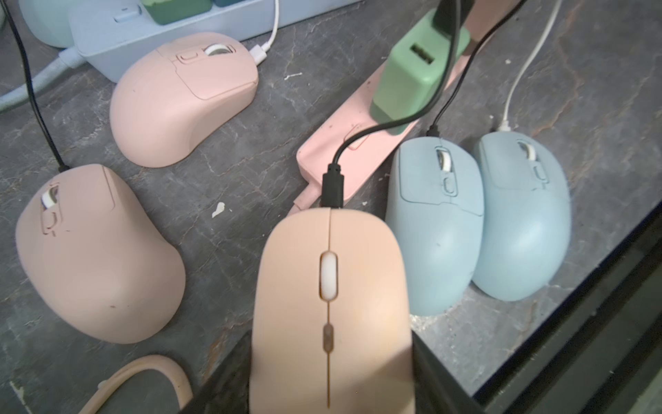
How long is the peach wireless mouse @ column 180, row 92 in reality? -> 10.6 cm
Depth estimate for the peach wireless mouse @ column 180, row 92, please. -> 14.4 cm
